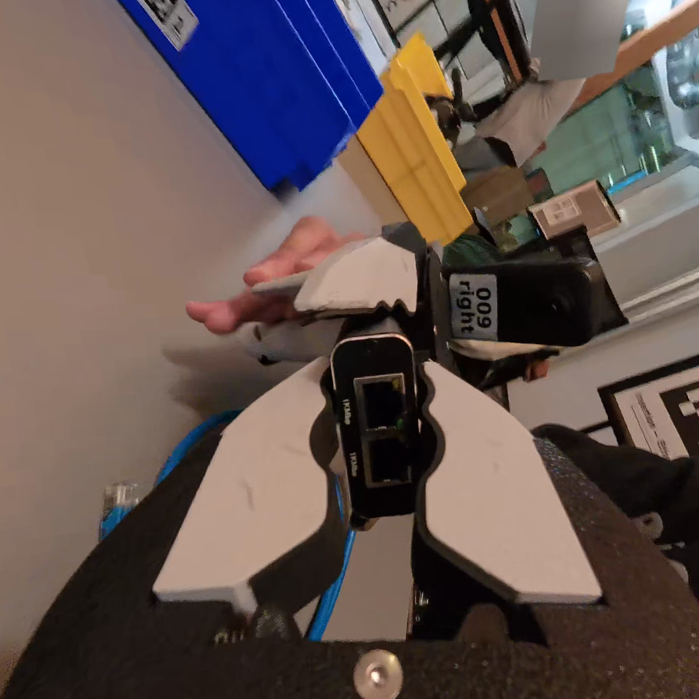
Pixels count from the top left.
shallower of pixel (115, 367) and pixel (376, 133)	Pixel (115, 367)
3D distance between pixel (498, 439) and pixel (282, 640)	6cm
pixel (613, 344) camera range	352cm
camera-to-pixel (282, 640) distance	5cm
